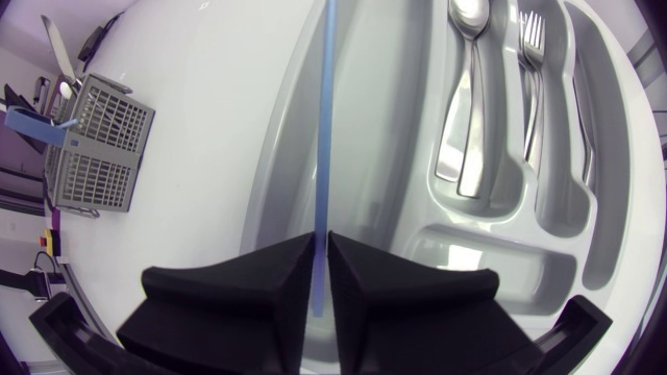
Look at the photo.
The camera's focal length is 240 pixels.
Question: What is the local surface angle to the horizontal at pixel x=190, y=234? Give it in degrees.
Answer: 0

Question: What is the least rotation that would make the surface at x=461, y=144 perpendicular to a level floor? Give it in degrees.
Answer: 87

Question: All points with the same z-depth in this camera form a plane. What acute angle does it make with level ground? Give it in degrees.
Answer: 15

